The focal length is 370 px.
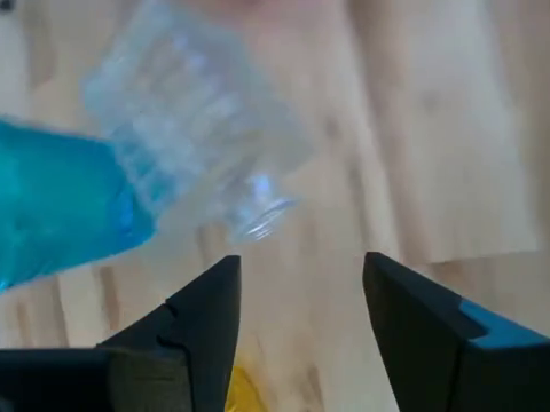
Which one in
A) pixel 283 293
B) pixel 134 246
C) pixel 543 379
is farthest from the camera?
pixel 134 246

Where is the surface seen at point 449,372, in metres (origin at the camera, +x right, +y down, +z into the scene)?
(0.030, 0.029, 0.064)

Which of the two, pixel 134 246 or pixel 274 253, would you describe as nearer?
pixel 274 253

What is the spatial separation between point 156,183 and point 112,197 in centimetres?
4.1

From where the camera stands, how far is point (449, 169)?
0.134 metres

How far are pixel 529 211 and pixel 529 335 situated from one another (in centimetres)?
7.7

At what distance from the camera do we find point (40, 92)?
0.245 m

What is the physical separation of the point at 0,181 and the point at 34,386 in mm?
116

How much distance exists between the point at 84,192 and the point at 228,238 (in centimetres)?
6.6

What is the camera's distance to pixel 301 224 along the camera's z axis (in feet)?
0.530

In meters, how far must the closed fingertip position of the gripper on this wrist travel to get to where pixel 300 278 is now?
0.056

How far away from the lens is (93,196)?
0.509 feet

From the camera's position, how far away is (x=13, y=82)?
0.261 metres

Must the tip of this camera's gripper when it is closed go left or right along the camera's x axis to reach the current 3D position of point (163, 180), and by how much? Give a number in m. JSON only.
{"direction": "left", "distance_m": 0.049}

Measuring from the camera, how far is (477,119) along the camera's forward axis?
0.129m

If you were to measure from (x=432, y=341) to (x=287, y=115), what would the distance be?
0.379 feet

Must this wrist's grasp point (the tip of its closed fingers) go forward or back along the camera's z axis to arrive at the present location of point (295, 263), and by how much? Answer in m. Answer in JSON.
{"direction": "forward", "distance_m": 0.055}

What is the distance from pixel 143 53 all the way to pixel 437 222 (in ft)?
0.401

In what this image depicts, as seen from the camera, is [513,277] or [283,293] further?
[283,293]

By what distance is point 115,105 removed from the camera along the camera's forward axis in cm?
14.0

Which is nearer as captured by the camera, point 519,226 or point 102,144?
point 519,226

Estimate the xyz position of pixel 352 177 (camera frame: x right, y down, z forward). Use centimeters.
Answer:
(3.1, -1.1, 15.0)

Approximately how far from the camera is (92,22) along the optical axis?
21.7cm

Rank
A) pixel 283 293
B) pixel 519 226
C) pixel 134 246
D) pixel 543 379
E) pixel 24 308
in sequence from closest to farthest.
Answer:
pixel 543 379 < pixel 519 226 < pixel 283 293 < pixel 134 246 < pixel 24 308

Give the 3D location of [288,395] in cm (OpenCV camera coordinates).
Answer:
(0.6, 8.7, 16.9)

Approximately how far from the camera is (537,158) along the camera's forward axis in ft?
0.399

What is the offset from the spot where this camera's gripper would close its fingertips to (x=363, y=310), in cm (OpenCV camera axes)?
(2.7, 2.4, 4.2)
